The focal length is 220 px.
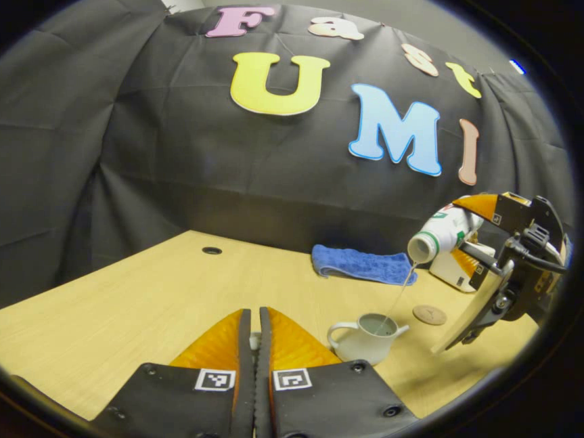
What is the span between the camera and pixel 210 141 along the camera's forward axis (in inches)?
24.72

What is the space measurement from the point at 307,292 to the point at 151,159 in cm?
69.1

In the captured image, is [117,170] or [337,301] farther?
[117,170]

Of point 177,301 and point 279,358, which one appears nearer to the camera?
point 279,358

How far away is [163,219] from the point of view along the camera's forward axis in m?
0.69

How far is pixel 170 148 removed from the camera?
1.995 ft

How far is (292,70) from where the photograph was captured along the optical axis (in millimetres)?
624

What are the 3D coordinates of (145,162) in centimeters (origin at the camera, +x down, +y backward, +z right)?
(-22.9, -60.2, -51.0)

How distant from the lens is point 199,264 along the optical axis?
46.5cm

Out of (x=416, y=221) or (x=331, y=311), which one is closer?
(x=331, y=311)

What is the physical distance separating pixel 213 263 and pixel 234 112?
1.808 ft

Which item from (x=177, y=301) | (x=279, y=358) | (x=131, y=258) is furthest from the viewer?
(x=131, y=258)

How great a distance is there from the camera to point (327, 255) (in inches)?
25.67

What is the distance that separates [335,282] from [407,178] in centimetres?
47.8

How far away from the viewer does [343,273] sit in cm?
57.9

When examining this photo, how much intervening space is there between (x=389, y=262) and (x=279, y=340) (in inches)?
26.71

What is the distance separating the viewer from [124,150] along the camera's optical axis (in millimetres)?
570

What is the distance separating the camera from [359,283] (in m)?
0.55

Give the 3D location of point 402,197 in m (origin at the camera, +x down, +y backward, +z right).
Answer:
(-0.082, -0.686, 0.398)

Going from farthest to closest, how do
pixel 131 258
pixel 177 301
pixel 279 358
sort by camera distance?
pixel 131 258, pixel 177 301, pixel 279 358

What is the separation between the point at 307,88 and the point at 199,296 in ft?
2.52

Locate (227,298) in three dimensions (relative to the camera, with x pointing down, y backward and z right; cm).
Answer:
(16.2, -34.2, -10.8)

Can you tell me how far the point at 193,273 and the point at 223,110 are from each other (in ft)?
1.95
